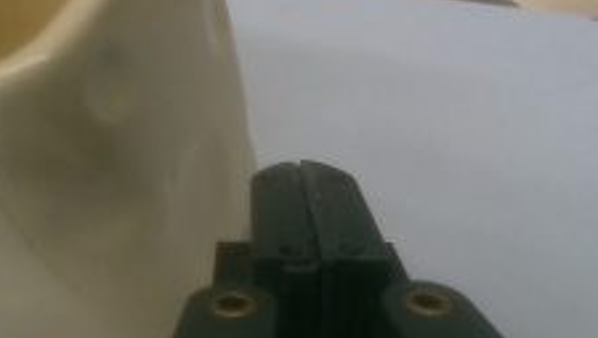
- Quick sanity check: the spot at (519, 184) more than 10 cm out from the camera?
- yes
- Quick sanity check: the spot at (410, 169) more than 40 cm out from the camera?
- no
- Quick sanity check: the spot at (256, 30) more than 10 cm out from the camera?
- yes
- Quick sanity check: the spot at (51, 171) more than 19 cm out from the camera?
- no
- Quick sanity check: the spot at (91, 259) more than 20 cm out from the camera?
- no
